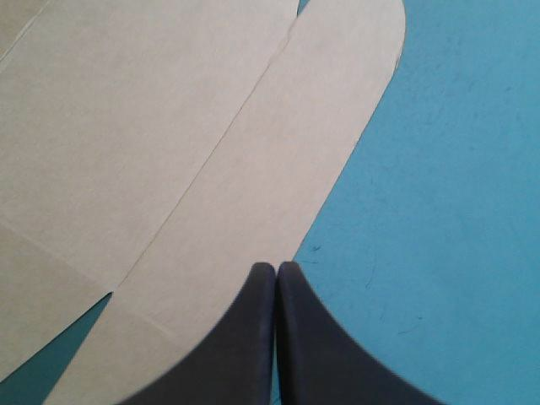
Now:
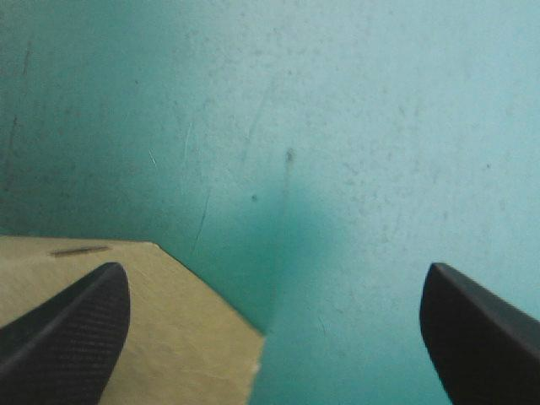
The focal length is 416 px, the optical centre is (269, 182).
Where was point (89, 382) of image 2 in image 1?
on the gripper
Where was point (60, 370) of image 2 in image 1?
on the gripper
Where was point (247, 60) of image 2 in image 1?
out of view
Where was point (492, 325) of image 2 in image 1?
on the gripper
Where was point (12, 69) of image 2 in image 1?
out of view
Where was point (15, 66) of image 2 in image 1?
out of view
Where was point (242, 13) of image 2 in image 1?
out of view
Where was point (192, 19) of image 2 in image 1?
out of view
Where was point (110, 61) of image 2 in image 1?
out of view
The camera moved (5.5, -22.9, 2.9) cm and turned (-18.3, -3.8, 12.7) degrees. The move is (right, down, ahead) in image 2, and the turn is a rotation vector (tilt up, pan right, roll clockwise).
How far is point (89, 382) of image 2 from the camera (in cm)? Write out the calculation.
Match in image 1: it moves with the camera, so can't triangulate
Depth ≈ 10.0 cm
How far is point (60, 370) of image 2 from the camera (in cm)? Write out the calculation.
Match in image 1: it moves with the camera, so can't triangulate
Depth ≈ 8.6 cm
